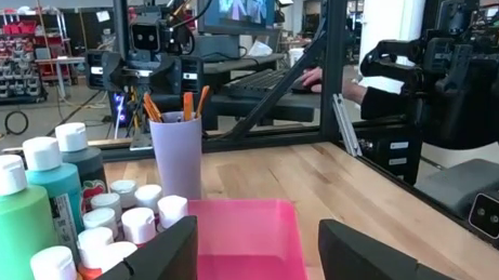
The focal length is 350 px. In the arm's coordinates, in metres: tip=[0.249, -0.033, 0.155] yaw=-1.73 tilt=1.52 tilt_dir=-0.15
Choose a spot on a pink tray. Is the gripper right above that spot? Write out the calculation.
Pink tray: at (247, 225)
Going straight down, the gripper lands: below the picture
Offset right in the picture ≈ 0.004 m
Offset up in the picture ≈ 0.218 m
Picture right, in the arm's axes = (cos(yaw), sin(yaw)) = (cos(-1.73), sin(-1.73)) = (-0.159, -0.987)
Picture up, in the arm's axes = (-sin(yaw), cos(yaw)) = (0.987, -0.159)
Move = offset right · picture right + offset up · picture up = 0.004 · (-0.159, -0.987) + 0.218 · (0.987, -0.159) = (0.215, -0.039) m
Target = tip + move = (0.249, -0.033) + (0.215, -0.039) = (0.464, -0.072) m
Distance to move = √(0.215² + (-0.039)²) = 0.219 m
Lined up (within 0.02 m)? 0.219 ≥ 0.02, so no
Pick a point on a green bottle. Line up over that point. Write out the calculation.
Green bottle: at (11, 212)
Going straight down, the gripper lands: below the picture
Offset right in the picture ≈ -0.152 m
Offset up in the picture ≈ 0.101 m
Picture right, in the arm's axes = (cos(yaw), sin(yaw)) = (cos(-1.73), sin(-1.73)) = (-0.159, -0.987)
Picture up, in the arm's axes = (-sin(yaw), cos(yaw)) = (0.987, -0.159)
Move = offset right · picture right + offset up · picture up = -0.152 · (-0.159, -0.987) + 0.101 · (0.987, -0.159) = (0.124, 0.134) m
Target = tip + move = (0.249, -0.033) + (0.124, 0.134) = (0.373, 0.101) m
Distance to move = √(0.124² + 0.134²) = 0.183 m
Lined up before the move (within 0.02 m)? 0.183 ≥ 0.02, so no
